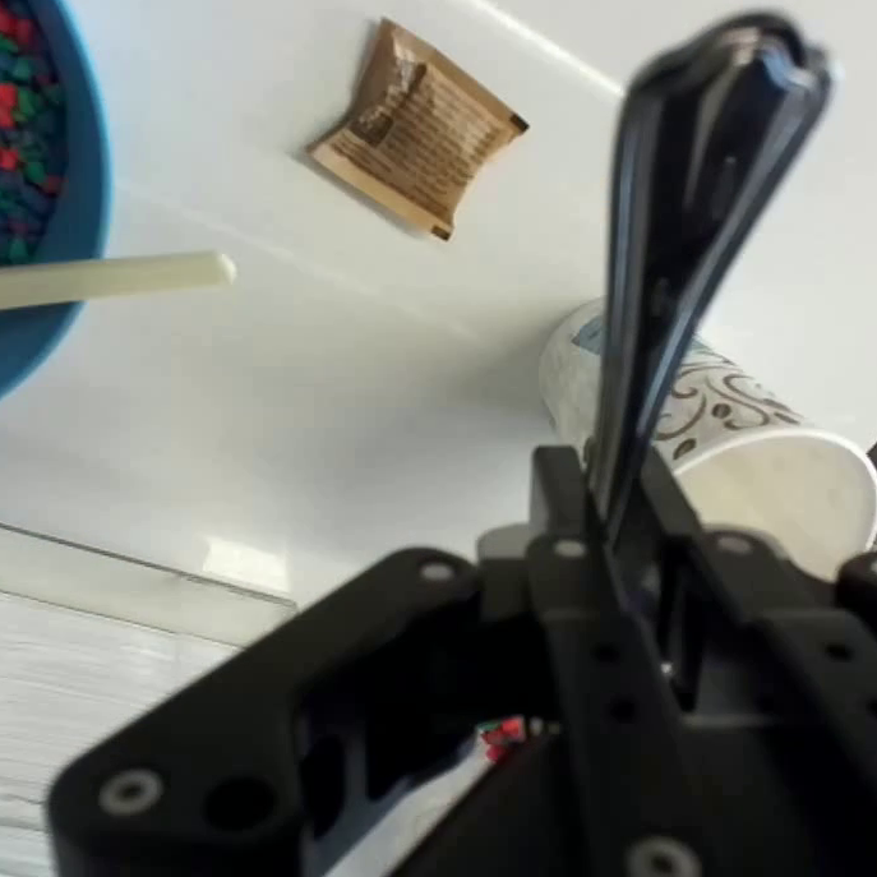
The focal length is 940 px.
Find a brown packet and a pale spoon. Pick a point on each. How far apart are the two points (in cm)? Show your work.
Brown packet: at (418, 130), depth ~ 30.0 cm
Pale spoon: at (70, 284), depth ~ 23.9 cm
Offset in the image plane ~ 10.6 cm
Depth offset = 30.0 - 23.9 = 6.1 cm
Straight-line distance = sqrt(offset in the image plane**2 + depth offset**2) = sqrt(10.6**2 + 6.1**2) = 12.2 cm
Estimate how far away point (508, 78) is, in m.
0.30
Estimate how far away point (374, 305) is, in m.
0.34
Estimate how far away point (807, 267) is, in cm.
36.5
